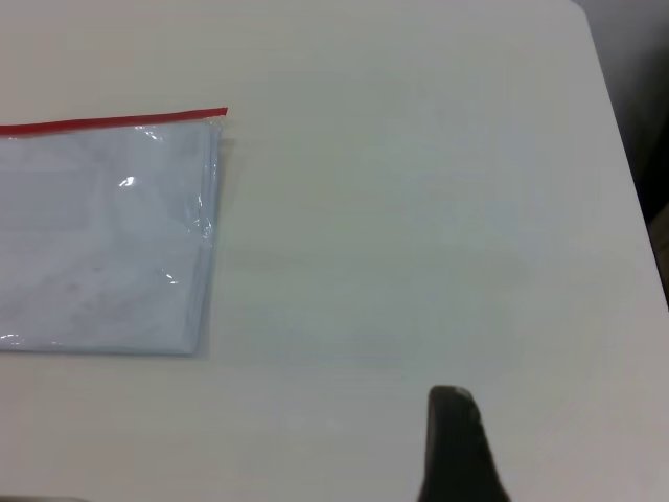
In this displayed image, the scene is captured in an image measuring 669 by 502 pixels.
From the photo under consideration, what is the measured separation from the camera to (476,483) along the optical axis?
0.088 meters

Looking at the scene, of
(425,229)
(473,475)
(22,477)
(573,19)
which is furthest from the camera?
(573,19)

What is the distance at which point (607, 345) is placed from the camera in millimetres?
507

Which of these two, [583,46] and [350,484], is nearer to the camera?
[350,484]

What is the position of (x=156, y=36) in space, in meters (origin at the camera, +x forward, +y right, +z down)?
(0.676, -0.182, -0.232)

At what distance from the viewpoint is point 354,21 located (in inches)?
27.37

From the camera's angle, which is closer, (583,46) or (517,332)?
(517,332)

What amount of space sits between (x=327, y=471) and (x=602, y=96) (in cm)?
46.0

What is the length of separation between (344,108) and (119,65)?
0.766 feet

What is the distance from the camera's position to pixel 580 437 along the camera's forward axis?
47.1 centimetres

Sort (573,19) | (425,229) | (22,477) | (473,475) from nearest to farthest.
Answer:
(473,475) < (22,477) < (425,229) < (573,19)

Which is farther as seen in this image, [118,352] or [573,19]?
[573,19]

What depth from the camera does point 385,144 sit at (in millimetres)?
606

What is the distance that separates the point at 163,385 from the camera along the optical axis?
48.5cm

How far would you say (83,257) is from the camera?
53.5cm

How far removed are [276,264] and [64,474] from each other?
22.2 centimetres

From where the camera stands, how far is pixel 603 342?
0.508 m

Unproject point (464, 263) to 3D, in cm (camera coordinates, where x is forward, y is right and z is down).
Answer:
(54.3, 11.6, 0.6)

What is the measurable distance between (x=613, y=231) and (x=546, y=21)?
275 millimetres

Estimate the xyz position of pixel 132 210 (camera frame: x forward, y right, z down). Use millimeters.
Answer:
(557, -171, -40)

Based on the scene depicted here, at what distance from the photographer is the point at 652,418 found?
1.566ft

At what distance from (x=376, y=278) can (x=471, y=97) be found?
0.762 feet

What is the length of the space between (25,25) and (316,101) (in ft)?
1.065
